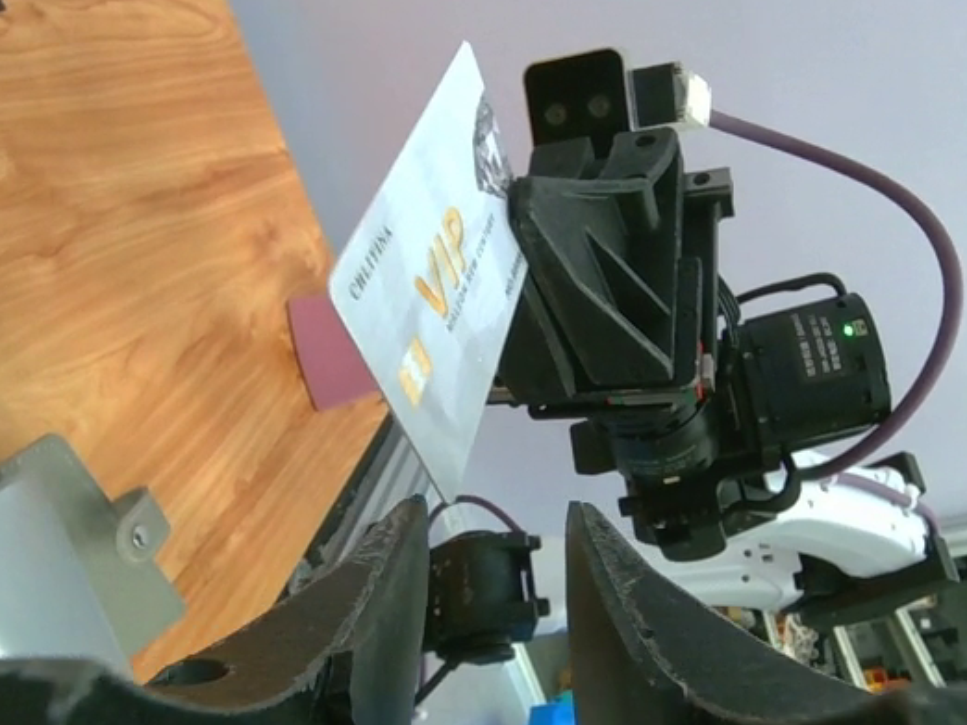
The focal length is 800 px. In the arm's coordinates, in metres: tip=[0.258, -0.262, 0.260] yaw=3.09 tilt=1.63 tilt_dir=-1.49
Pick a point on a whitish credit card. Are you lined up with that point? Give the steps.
Whitish credit card: at (432, 266)
Going straight down, the gripper lands: left of the image
Offset right in the image ≈ -0.036 m, after correcting for the viewing angle (in raw pixels, the point is right of the landing spot)
Offset up in the image ≈ 0.031 m
Image right, in the arm's axes = (cos(yaw), sin(yaw)) = (cos(3.09), sin(3.09)) = (-0.999, 0.052)
Image up, in the arm's axes = (-sin(yaw), cos(yaw)) = (-0.052, -0.999)
Move = offset right · image right + offset up · image up = -0.036 · (-0.999, 0.052) + 0.031 · (-0.052, -0.999) = (0.034, -0.033) m
Target = tip + move = (0.258, -0.262) + (0.034, -0.033) = (0.292, -0.295) m
Distance to move = √(0.034² + (-0.033)²) = 0.047 m
Lined up (within 0.02 m)? 0.047 ≥ 0.02, so no
